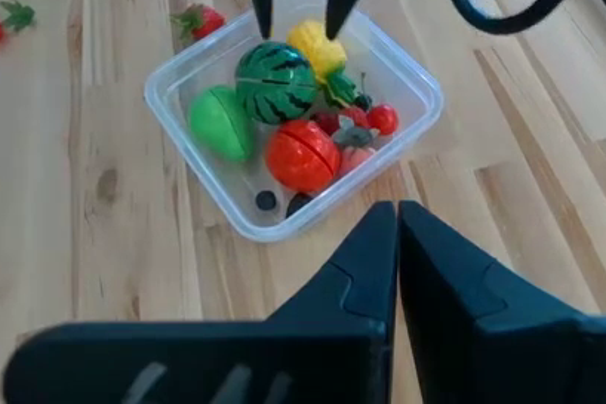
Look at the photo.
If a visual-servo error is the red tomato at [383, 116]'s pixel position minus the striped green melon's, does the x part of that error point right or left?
right
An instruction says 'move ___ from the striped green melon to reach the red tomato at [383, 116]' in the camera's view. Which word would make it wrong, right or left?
left
